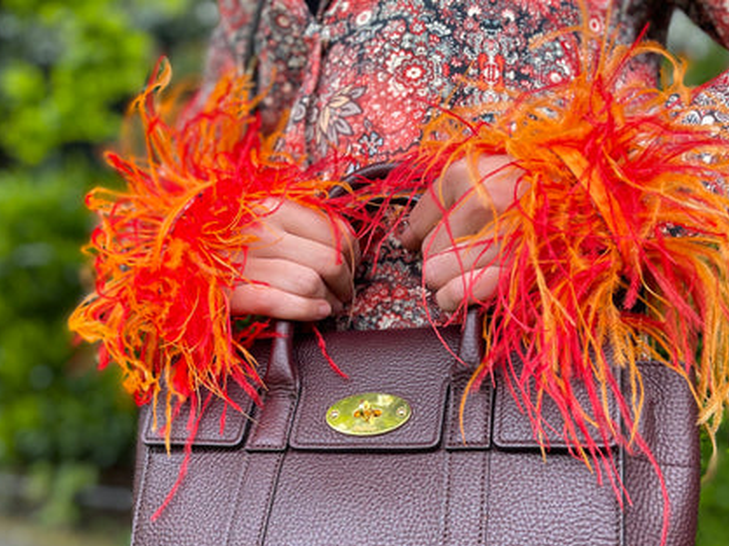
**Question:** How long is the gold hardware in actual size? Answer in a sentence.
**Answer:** In the real world, the longest dimension of the gold hardware is about 44 mm.

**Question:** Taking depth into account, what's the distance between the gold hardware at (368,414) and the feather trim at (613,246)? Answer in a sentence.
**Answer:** The estimated distance from the feather trim at (613,246) to the gold hardware at (368,414) is 148 mm.

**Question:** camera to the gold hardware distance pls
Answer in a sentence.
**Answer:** The camera is separated from the gold hardware by 684 mm.

